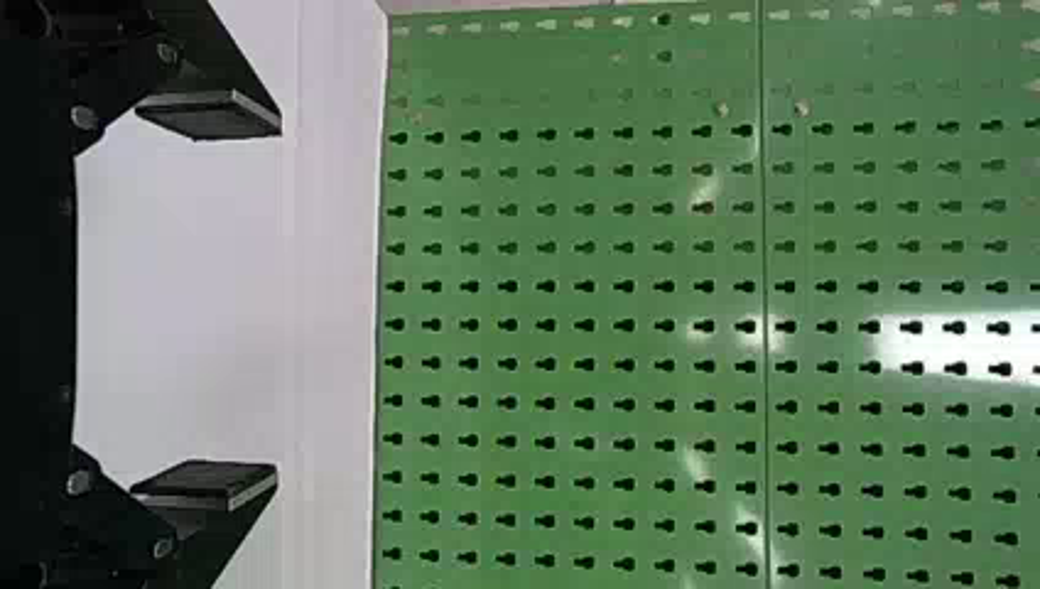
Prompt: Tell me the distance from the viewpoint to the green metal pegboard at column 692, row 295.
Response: Approximately 66.8 cm.

